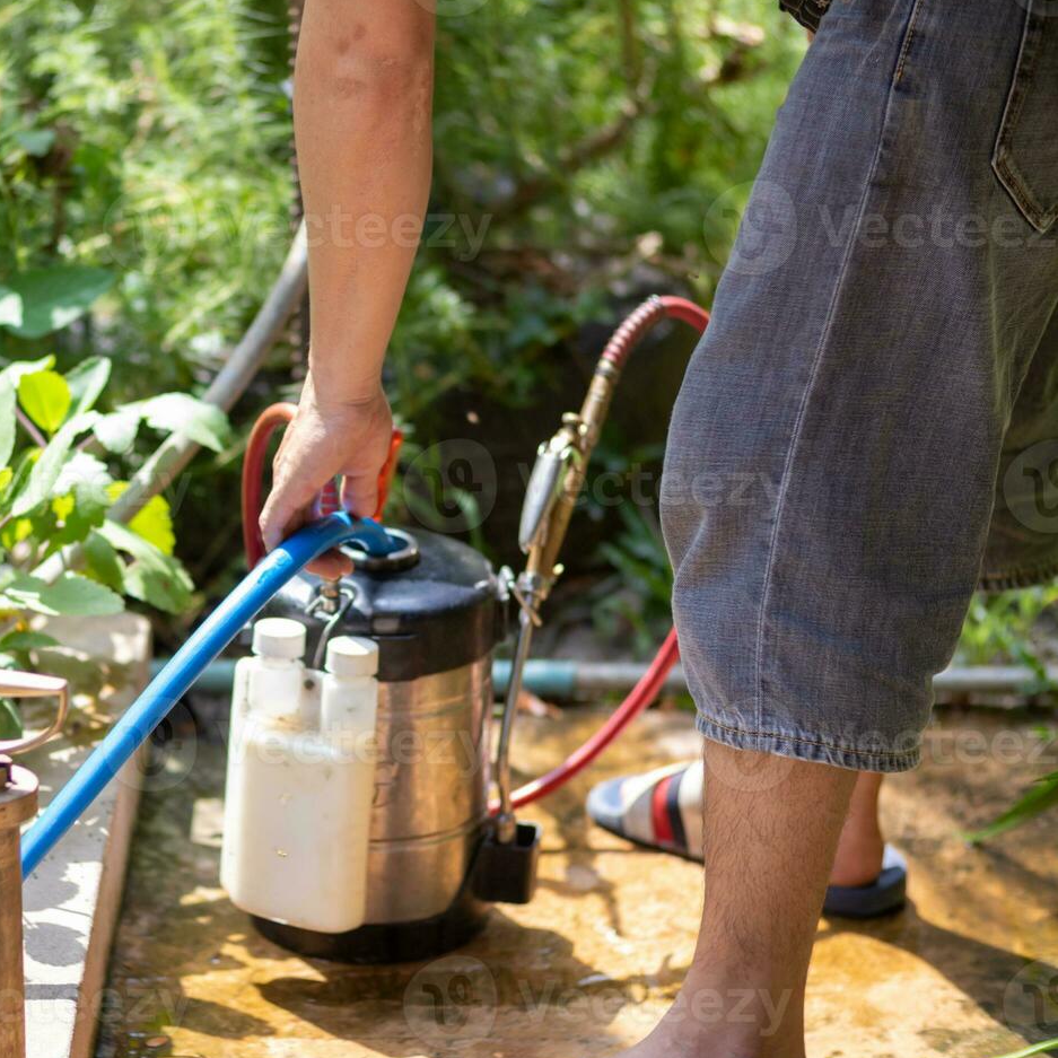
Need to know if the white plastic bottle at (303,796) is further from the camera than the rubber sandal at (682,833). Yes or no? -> No
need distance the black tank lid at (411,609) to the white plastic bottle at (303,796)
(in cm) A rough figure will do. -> 16 cm
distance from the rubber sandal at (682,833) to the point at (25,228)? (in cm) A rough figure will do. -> 85 cm
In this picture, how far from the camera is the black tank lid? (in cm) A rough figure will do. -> 163 cm
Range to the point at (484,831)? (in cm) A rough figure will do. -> 175 cm
